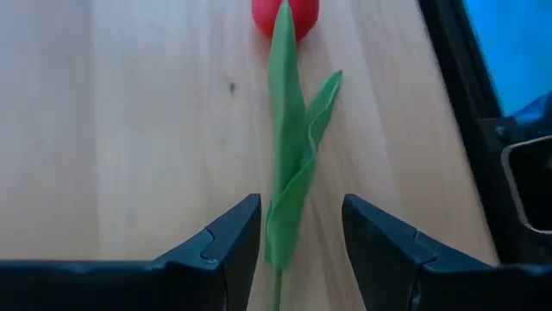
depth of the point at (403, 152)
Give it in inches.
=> 5.9 inches
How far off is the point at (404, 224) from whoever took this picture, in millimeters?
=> 79 millimeters
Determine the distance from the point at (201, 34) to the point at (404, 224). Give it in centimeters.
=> 13.5 centimeters
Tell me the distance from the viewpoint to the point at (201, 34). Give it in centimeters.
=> 14.9 centimeters
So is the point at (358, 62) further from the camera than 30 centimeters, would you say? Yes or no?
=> No
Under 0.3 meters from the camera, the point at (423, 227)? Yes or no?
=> Yes
